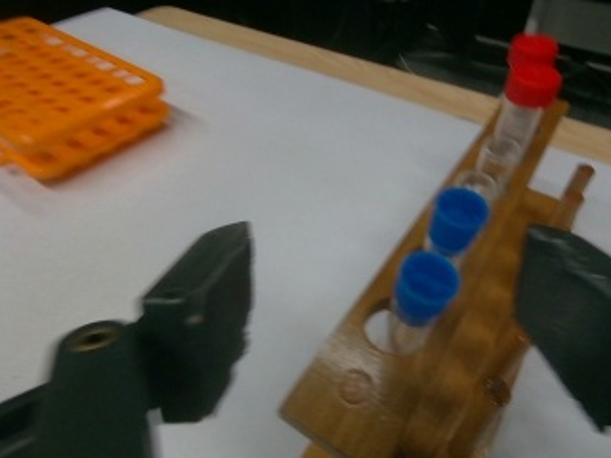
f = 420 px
the orange rack located at [58, 102] distance from lens:
0.325 m
estimated width of the blue cap located at [426, 287]:
0.014 m
the blue cap located at [426, 287] real-world length:
0.021 m
further back: the red cap located at [533, 81] or the wooden rack located at [379, 405]:
the red cap
breadth of the red cap located at [533, 81]:
0.022 m
Euclidean the blue cap located at [426, 287]–the wooden rack located at [379, 405]:
0.041 m
the blue cap located at [426, 287] distance from lens:
0.112 m
